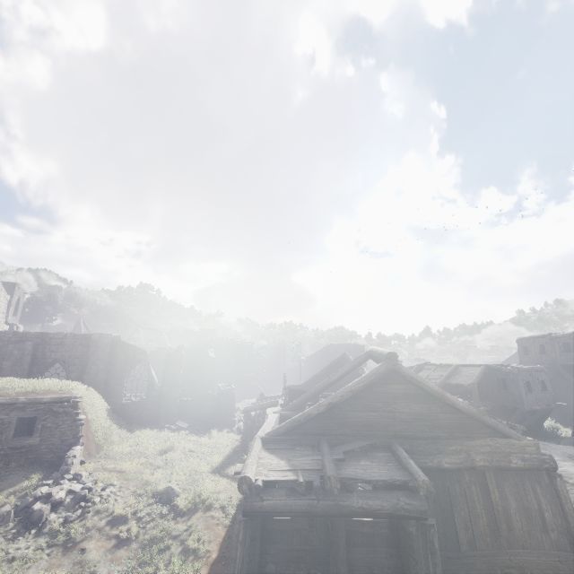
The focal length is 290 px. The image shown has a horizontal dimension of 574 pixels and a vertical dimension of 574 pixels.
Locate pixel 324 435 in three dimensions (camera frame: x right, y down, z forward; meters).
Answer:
(1.25, 4.99, 9.65)

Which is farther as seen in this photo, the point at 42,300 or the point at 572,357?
the point at 42,300

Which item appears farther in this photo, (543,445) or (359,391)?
(543,445)

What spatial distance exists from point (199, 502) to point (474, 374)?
77.8 ft

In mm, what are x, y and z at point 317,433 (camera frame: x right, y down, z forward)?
(1043, 4942, 9672)

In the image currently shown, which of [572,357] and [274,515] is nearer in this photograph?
[274,515]

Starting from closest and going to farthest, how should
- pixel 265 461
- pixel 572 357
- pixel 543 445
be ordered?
pixel 265 461 → pixel 543 445 → pixel 572 357

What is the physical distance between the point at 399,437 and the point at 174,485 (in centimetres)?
995

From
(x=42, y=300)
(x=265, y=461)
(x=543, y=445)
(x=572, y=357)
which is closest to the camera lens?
(x=265, y=461)

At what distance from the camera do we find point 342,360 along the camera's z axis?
23.4m

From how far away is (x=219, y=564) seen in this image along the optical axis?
8656 mm

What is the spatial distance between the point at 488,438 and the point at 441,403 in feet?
5.58

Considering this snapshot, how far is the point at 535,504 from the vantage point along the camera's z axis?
859 cm

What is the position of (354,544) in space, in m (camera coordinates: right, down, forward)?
(2.01, 7.67, 8.54)

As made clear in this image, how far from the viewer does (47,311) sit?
75438 millimetres

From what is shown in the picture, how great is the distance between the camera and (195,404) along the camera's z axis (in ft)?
78.8

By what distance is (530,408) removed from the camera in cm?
2200

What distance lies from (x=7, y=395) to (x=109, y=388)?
8.74 metres

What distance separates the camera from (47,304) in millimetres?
78375

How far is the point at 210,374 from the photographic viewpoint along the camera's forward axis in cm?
3158

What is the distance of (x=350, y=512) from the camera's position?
6992mm

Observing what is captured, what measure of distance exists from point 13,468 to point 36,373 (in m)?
10.1

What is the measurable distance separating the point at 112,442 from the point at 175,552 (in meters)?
9.35
